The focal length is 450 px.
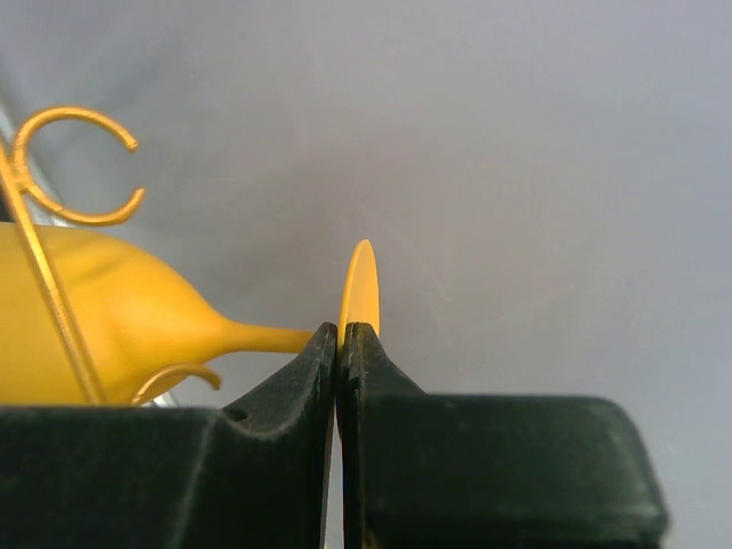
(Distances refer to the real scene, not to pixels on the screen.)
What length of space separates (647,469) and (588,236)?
0.194 m

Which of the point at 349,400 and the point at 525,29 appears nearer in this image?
the point at 349,400

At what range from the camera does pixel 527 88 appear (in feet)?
0.641

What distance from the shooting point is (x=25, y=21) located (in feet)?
1.189

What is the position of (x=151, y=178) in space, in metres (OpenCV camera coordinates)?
(-0.172, -0.080, 0.357)

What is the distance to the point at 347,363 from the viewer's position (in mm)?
103

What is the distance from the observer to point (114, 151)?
1.207 feet

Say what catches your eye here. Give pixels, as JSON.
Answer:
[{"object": "yellow wine glass", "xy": [104, 308]}]

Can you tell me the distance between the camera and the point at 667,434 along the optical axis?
0.224 meters

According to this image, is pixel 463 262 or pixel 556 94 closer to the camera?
pixel 556 94

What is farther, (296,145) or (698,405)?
(296,145)

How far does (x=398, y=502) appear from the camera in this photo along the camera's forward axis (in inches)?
1.16

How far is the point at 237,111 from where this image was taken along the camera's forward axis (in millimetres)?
285

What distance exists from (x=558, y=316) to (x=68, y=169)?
0.437 meters

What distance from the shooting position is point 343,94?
0.242 m

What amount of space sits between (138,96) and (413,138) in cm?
22.2

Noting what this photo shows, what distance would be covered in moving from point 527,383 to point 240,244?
0.218 meters

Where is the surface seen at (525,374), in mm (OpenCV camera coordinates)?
(89, 54, 252)
